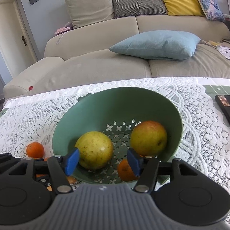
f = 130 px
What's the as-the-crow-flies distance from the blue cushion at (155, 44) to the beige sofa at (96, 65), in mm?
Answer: Around 316 mm.
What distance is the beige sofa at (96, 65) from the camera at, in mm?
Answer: I'd say 656 mm.
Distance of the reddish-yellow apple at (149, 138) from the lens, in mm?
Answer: Maybe 187 mm.
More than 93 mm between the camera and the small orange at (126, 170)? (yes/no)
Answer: Yes
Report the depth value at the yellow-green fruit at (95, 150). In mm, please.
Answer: The camera is 191 mm from the yellow-green fruit at (95, 150).
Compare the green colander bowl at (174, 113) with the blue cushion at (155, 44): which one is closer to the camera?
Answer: Pretty sure it's the green colander bowl.
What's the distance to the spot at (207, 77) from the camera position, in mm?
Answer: Approximately 436 mm.
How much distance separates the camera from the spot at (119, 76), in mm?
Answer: 538 mm or so.
